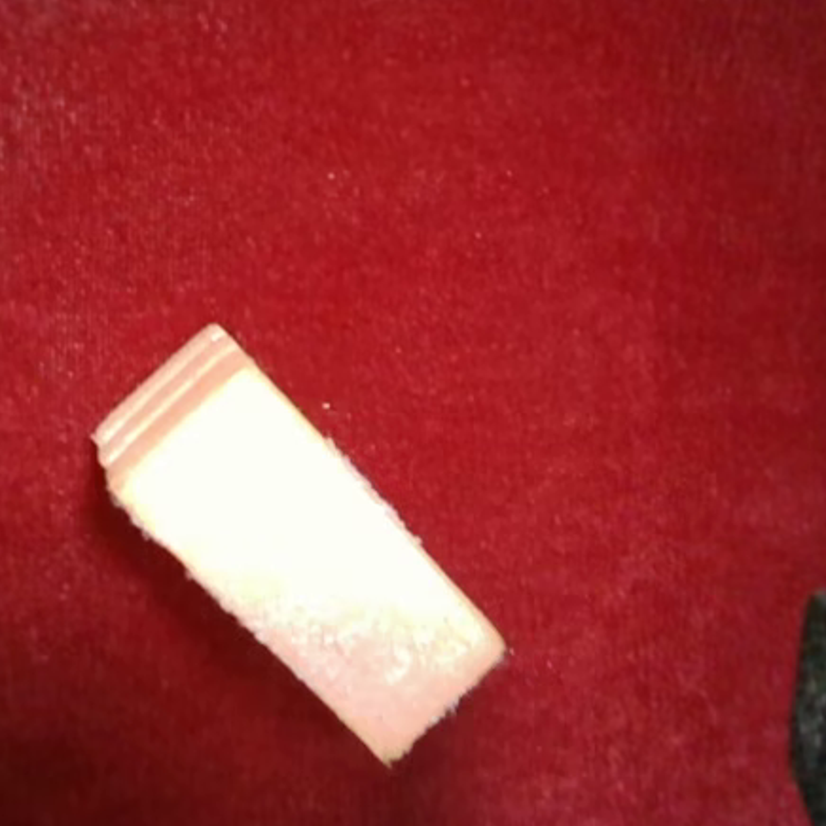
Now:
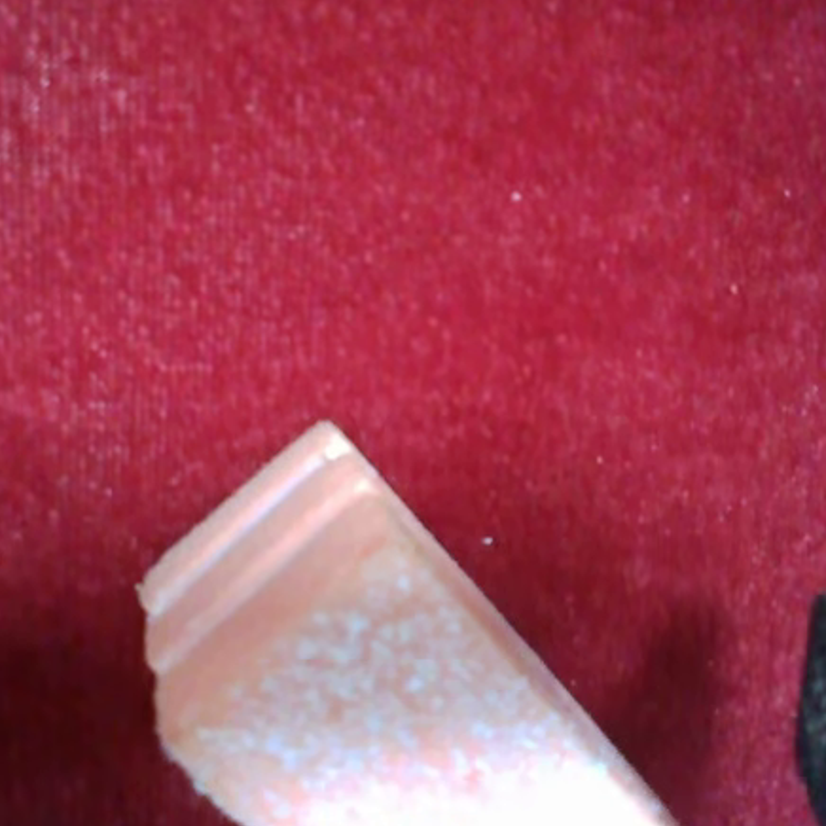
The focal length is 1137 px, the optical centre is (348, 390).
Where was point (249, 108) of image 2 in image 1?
[155, 122]
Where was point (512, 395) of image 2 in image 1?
[337, 307]
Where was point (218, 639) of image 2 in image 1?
[143, 438]
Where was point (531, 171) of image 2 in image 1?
[340, 160]
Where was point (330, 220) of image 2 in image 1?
[210, 193]
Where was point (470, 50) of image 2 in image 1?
[295, 83]
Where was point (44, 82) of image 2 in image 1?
[24, 107]
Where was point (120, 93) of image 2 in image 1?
[72, 113]
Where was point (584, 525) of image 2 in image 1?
[391, 396]
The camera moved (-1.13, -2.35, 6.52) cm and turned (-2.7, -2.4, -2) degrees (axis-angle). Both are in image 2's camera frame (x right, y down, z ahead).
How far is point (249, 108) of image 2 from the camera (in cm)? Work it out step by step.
Match in image 1: (155, 122)
Lens distortion: small
Without the rotation = (155, 122) rotated by (2.7, 2.4, 2) degrees = (212, 61)
Disparity in y = 61 − 108 = -47 px
Pixels from centre = 61 − 390 = -329 px
Depth = (focal length × move down − pixels from centre × move ahead) ÷ disparity = (1137 × (-2.35) − (-329) × 6.52) ÷ (-47) = (-2671.95 − (-2145.08)) ÷ (-47) = -526.87 ÷ (-47) = 11.2 cm
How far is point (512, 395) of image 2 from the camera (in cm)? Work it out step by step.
Match in image 1: (337, 307)
Lens distortion: small
Without the rotation = (337, 307) rotated by (2.7, 2.4, 2) degrees = (389, 253)
Disparity in y = 253 − 395 = -142 px
Pixels from centre = 253 − 390 = -137 px
Depth = (focal length × move down − pixels from centre × move ahead) ÷ disparity = (1137 × (-2.35) − (-137) × 6.52) ÷ (-142) = (-2671.95 − (-893.24)) ÷ (-142) = -1778.71 ÷ (-142) = 12.5 cm
